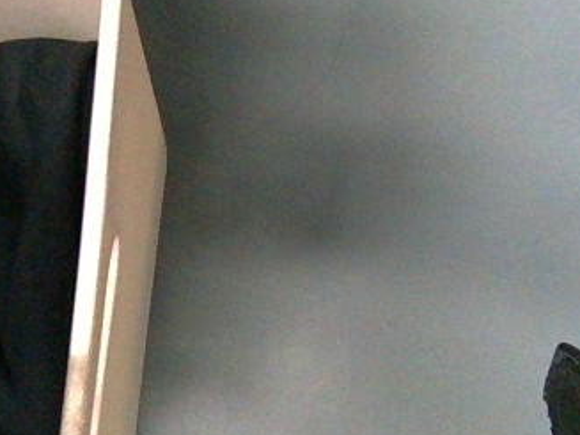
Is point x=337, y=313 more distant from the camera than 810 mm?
no
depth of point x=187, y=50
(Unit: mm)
322
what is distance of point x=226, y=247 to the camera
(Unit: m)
0.323
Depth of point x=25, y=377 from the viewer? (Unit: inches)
8.5
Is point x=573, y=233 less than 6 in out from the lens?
no
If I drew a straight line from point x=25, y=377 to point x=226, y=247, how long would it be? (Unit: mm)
126
